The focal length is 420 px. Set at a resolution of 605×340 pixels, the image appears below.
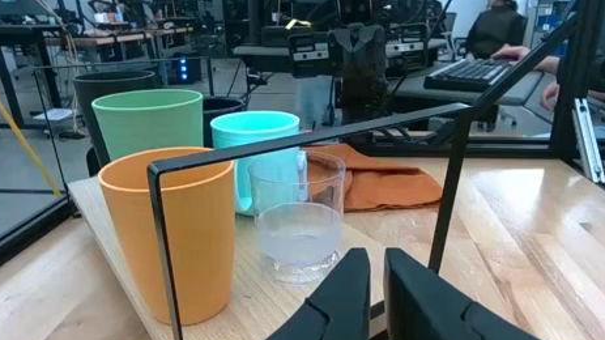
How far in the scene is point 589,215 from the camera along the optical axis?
1.683 ft

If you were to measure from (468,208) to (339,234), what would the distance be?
272 mm

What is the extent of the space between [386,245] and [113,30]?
5.301 m

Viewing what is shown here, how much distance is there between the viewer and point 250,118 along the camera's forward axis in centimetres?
44.5

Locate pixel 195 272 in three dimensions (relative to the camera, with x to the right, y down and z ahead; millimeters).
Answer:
(-69, 67, 278)

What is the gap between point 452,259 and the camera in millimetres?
435

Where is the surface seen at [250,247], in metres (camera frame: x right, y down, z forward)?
(-0.048, 0.072, 0.393)

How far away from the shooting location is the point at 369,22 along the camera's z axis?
0.568 metres

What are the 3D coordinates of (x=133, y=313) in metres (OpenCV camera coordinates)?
(-0.146, 0.125, 0.371)

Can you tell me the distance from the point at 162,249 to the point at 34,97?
211.27 inches

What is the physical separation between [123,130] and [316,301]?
303 mm

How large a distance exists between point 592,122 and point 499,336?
29.07 inches

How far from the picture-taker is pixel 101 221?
43.4 cm

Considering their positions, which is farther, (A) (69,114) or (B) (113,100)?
(A) (69,114)

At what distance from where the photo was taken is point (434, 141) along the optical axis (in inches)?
30.68

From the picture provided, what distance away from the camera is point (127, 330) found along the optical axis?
0.350 meters

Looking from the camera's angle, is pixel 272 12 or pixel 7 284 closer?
pixel 7 284

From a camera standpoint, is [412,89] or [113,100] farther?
[412,89]

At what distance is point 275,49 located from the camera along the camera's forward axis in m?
1.239

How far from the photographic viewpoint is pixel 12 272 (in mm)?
439

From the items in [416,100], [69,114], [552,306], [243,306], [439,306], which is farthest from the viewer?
[69,114]

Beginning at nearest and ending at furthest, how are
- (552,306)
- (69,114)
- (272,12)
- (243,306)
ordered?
(243,306) < (552,306) < (272,12) < (69,114)

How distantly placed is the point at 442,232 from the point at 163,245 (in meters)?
0.190
